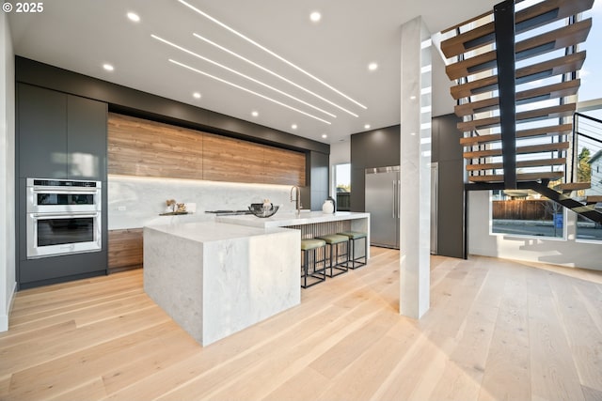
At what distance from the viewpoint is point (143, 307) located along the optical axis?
258 cm

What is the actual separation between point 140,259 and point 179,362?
2.92m

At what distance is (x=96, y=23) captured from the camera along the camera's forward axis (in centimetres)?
242

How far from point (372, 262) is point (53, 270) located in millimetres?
4613

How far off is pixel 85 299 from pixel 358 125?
553 cm

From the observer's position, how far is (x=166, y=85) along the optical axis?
374 centimetres

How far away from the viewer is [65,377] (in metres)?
1.57

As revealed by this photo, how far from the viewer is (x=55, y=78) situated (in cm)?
322

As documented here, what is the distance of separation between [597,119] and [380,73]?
113 inches

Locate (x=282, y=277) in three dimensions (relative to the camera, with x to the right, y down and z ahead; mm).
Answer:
(-181, 762, 2469)

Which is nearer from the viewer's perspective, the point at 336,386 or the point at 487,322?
the point at 336,386

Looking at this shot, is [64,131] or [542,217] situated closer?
[64,131]

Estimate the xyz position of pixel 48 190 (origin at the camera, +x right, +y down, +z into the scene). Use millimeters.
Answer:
(-3173, -130, 3141)

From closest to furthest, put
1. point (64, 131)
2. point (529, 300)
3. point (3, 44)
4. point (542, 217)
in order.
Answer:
point (3, 44) → point (529, 300) → point (64, 131) → point (542, 217)

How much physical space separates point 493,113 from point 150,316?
649cm

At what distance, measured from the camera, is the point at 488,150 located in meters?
3.80

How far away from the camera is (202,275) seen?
1.85 metres

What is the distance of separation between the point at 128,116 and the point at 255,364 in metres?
4.19

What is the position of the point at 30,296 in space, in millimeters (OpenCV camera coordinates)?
(-3080, 1093, 2848)

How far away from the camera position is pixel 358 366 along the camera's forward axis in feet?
5.48

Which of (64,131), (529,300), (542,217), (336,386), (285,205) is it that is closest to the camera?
(336,386)

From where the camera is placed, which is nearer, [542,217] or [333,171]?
[542,217]

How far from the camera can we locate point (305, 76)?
3516 mm
